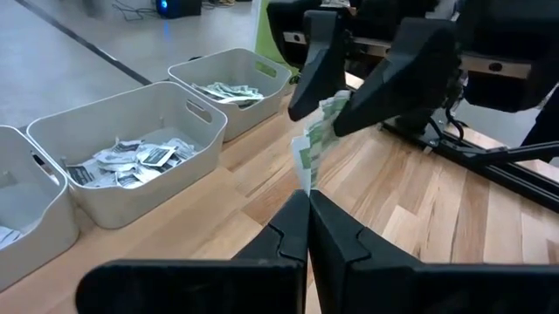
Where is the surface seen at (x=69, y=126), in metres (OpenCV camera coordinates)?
(-0.260, -0.040, 0.343)

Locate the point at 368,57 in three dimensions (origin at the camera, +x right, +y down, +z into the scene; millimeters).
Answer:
(64, -76, 209)

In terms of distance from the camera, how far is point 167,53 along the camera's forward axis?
2.667 metres

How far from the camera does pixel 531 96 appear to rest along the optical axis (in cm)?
15.7

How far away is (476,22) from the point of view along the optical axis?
14.8cm

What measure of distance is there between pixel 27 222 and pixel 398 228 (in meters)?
0.460

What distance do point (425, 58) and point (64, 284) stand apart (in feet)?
1.185

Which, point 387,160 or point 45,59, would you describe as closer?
point 387,160

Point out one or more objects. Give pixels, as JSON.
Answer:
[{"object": "strip", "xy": [307, 150]}]

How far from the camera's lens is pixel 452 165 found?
559mm

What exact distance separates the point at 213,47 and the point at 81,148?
2887 millimetres

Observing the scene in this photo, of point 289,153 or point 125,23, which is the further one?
point 125,23

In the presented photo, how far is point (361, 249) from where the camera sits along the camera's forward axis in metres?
0.063

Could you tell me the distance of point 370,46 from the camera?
0.651ft

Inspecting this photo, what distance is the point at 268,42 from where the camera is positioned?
0.551m

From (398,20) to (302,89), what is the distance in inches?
3.21

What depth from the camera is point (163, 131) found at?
1.499 ft

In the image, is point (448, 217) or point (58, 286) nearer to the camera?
point (58, 286)
